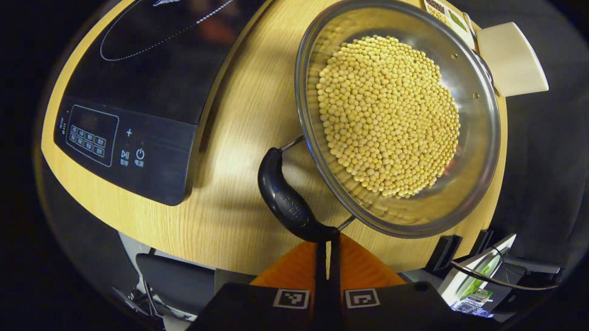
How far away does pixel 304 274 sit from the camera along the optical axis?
0.236 feet

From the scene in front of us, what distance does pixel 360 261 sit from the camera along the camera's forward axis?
0.261 feet

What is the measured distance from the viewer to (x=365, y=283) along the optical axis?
0.191ft

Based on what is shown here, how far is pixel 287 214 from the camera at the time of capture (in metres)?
0.107

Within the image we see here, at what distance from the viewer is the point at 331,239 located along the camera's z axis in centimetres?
11.3

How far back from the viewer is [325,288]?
5.8 cm

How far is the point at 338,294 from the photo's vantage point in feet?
0.172
